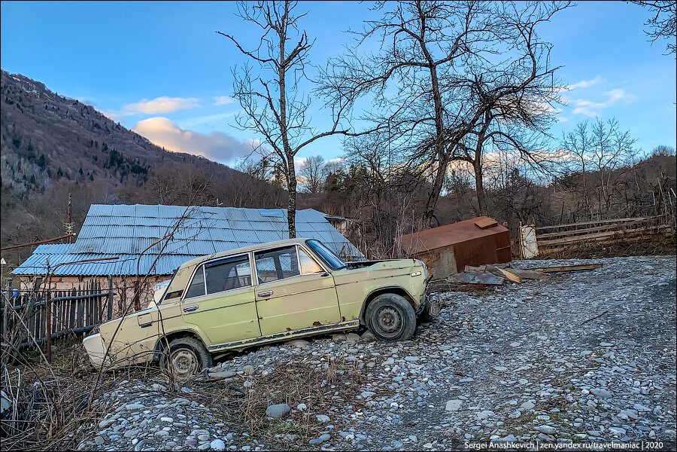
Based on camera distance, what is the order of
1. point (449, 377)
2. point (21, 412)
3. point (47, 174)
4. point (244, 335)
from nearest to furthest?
point (21, 412)
point (449, 377)
point (244, 335)
point (47, 174)

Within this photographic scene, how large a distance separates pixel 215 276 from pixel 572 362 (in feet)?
17.4

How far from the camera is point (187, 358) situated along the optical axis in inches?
270

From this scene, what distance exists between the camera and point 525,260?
607 inches

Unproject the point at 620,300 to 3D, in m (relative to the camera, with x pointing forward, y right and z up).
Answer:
(7.61, 5.04, -1.33)

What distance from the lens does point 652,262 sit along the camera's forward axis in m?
11.6

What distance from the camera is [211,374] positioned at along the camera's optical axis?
6.07 metres

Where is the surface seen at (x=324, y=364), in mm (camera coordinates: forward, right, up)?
(5875, -192, -1920)

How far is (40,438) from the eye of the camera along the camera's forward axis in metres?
3.99

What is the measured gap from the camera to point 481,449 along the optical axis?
3426 millimetres

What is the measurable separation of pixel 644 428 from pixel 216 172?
41314mm

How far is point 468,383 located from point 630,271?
7.99 metres

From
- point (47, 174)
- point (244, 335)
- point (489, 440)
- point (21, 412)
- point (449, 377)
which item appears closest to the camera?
point (489, 440)

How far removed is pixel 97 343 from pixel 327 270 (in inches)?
154

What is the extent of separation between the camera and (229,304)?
22.5 feet

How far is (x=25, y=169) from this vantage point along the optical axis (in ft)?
13.4

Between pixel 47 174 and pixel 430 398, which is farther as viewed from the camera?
pixel 47 174

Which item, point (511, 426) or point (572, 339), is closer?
point (511, 426)

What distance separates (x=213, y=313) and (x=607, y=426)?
539 cm

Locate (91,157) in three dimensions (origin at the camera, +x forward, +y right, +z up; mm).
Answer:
(53031, -30853, 8594)

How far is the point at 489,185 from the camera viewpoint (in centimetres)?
2867

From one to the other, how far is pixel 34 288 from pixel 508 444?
7.61 meters

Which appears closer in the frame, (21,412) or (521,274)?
(21,412)
